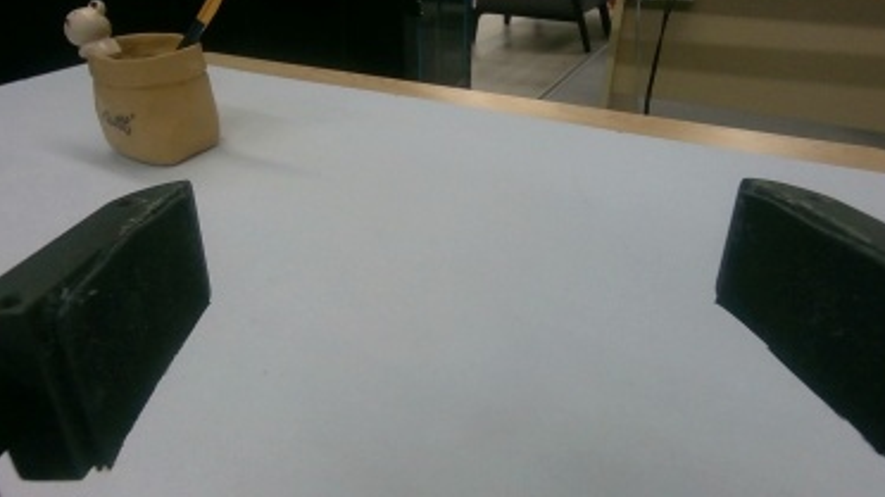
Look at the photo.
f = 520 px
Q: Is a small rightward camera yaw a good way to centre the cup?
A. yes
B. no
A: B
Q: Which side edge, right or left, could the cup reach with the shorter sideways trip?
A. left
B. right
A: A
